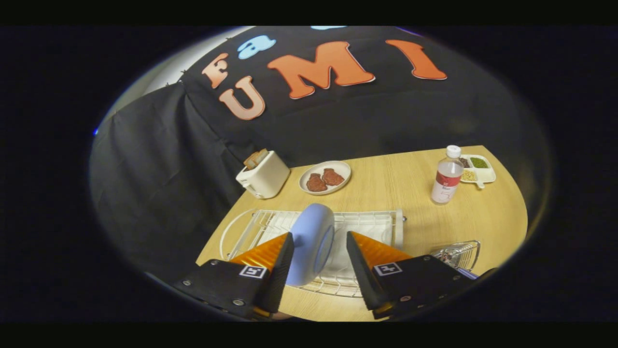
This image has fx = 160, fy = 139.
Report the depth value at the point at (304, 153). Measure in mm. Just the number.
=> 705
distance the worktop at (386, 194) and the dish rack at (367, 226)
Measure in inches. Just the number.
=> 5.5
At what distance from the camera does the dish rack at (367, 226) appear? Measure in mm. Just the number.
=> 328
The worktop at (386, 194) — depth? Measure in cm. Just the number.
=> 41.0
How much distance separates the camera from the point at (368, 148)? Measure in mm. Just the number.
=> 577
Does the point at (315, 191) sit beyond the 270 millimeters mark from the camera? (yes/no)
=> Yes.
